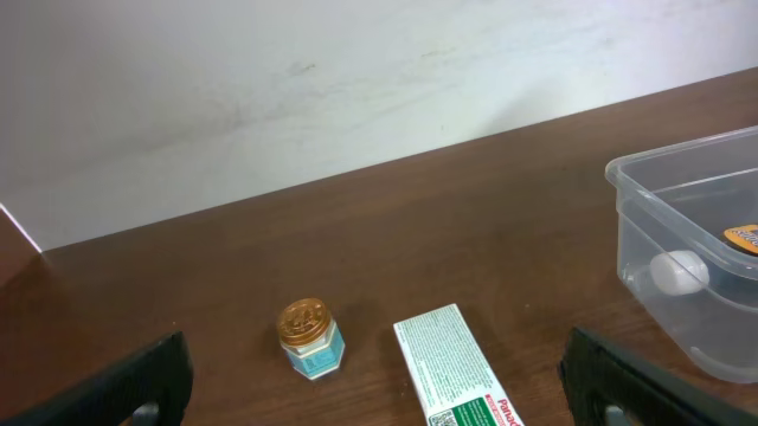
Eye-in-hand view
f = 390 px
Prompt: closer to the fingertips — the container at pixel 685,184 or the small gold-lidded jar?
Response: the small gold-lidded jar

Prompt: Does a move to the right take the gripper away from the box at pixel 458,389? Reply YES or NO.
Response: NO

Prompt: With the container at pixel 685,184 as the fixed target, is the box at pixel 458,389 moved down or up in the image?
Response: up

